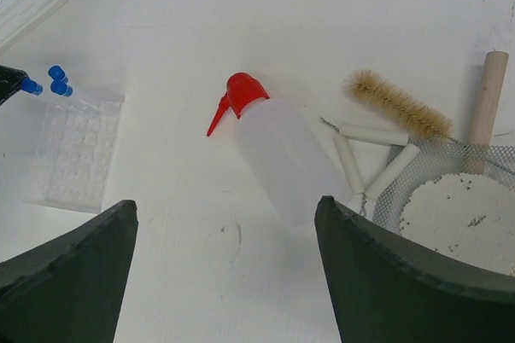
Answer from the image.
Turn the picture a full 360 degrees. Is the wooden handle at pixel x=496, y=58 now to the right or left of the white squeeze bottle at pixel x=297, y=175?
Right
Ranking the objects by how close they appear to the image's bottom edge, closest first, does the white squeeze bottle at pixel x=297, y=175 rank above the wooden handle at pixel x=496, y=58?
Yes
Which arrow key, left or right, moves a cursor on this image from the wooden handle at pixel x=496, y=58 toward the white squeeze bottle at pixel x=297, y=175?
Left
